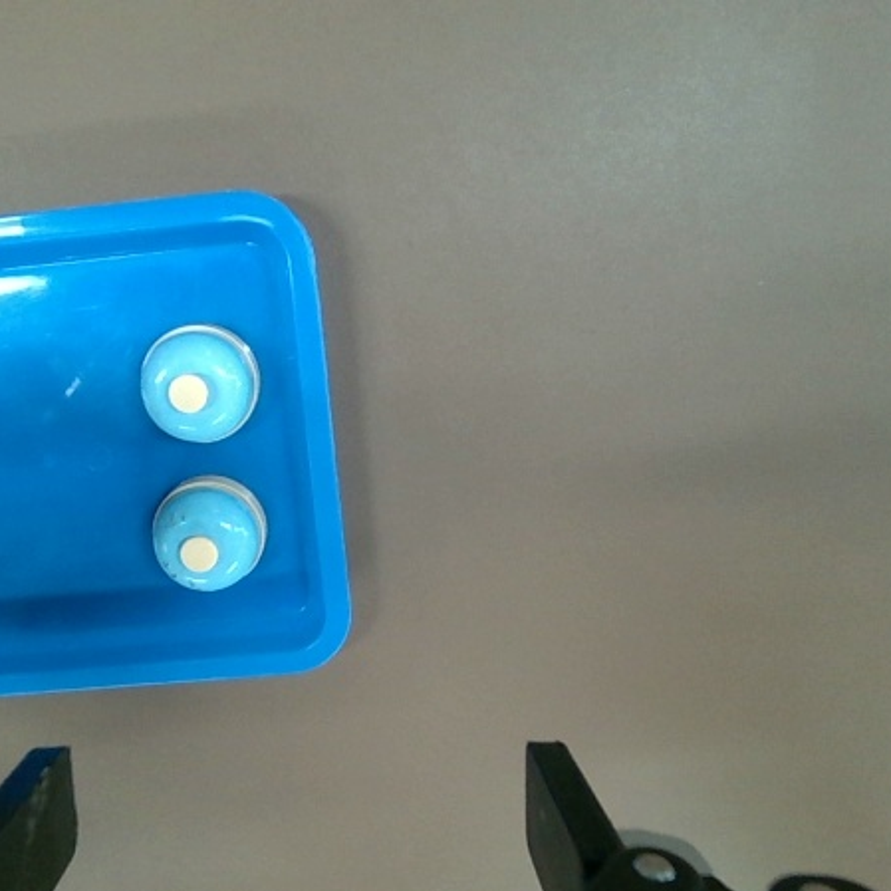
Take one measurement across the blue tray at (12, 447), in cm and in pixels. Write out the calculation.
True span ≈ 26.1 cm
Opposite edges: (0, 218), (49, 690)
Span in the image = √((49 - 0)² + (690 - 218)²) = 475 px
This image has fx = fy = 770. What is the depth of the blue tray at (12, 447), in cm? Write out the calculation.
Distance = focal length · true span / span in the image = 770 · 26.1 / 475 = 42.3 cm
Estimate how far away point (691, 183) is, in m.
0.398
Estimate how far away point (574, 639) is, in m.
0.467
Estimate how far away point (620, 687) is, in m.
0.475
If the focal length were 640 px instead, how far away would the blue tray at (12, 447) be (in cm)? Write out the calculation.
Distance = focal length · true span / span in the image = 640 · 26.1 / 475 = 35.2 cm
